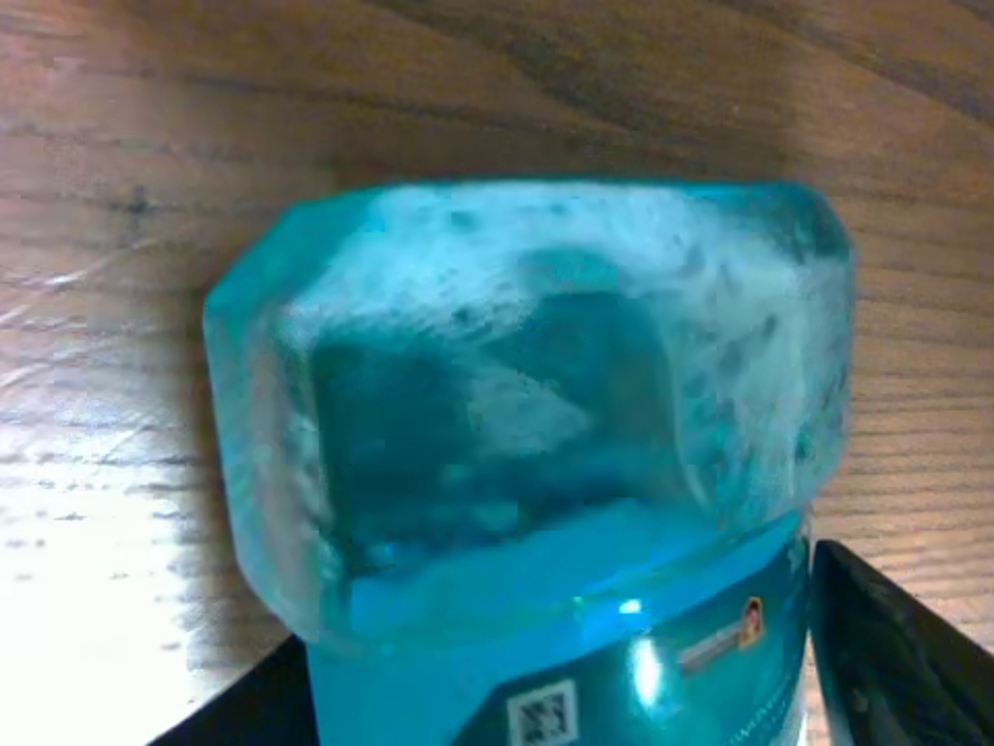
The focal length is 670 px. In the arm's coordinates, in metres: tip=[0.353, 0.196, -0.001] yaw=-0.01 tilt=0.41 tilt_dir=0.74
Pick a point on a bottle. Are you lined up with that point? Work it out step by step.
Bottle: pixel (531, 361)
Going straight down, the gripper lands at: (576, 617)
Error right in the picture ≈ -0.011 m
Error up in the picture ≈ 0.040 m
Picture right, in the arm's axes = (cos(yaw), sin(yaw)) = (cos(-0.01), sin(-0.01)) = (1.000, -0.010)
Picture up, in the arm's axes = (-sin(yaw), cos(yaw)) = (0.010, 1.000)
Move = error right × picture right + error up × picture up = -0.011 × (1.000, -0.010) + 0.040 × (0.010, 1.000) = (-0.011, 0.040) m
Target = tip + move = (0.353, 0.196) + (-0.011, 0.040) = (0.342, 0.236) m
Length of the move = √((-0.011)² + 0.040²) = 0.041 m
Lined up (within 0.02 m)? 0.041 ≥ 0.02, so no
